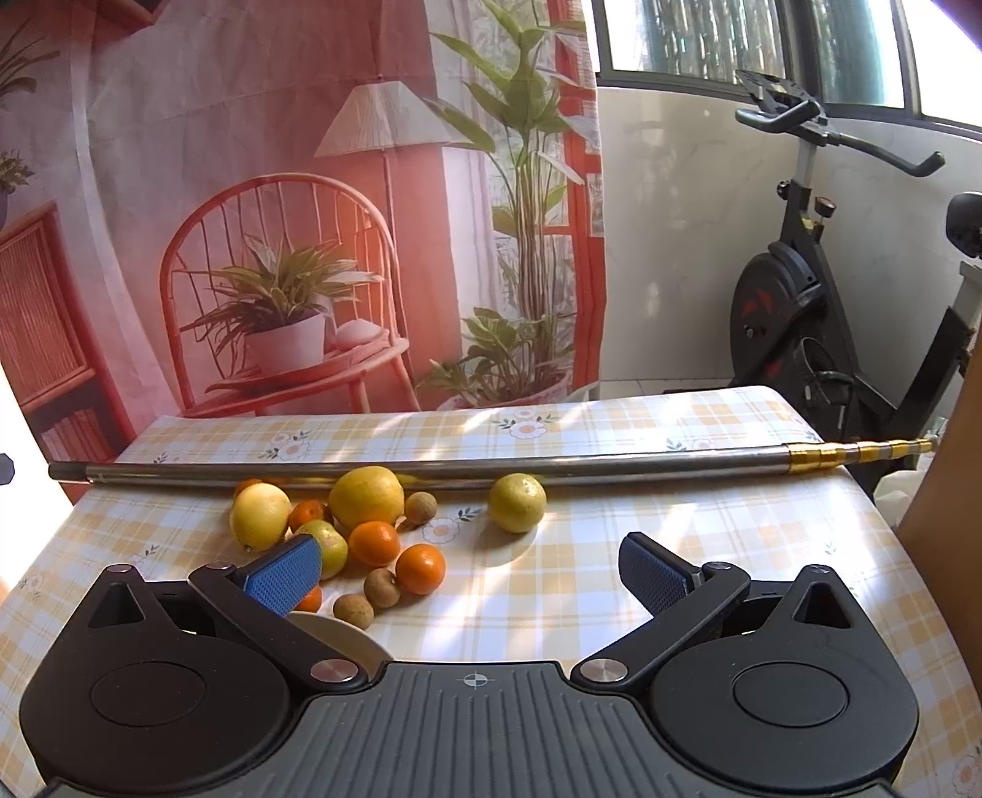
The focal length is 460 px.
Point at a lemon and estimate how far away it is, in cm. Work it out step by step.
Position in the image: (516, 499)
Endpoints: (517, 473), (517, 533)
Size in the image = 533 - 473 = 60 px
Real size: about 4.7 cm
Depth = focal length * real size / size in the image = 460 * 4.7 / 60 = 36.0 cm
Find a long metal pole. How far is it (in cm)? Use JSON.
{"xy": [789, 458], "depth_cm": 35.7}
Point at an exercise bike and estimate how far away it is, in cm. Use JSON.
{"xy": [772, 336], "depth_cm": 96.3}
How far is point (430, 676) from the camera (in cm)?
5.8
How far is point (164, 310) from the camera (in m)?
0.588
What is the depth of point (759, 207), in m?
1.108
